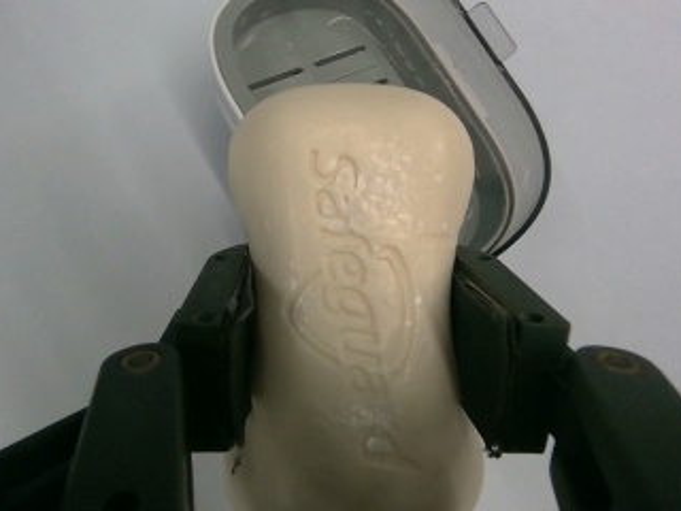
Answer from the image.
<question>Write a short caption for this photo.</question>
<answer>Gripper holding a Safeguard soap bar</answer>
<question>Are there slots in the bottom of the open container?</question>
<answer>Yes, there are slots in the bottom of it.</answer>
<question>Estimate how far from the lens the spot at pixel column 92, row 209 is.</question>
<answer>About 7.3 inches from the camera.</answer>
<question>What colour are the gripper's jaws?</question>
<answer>Black</answer>
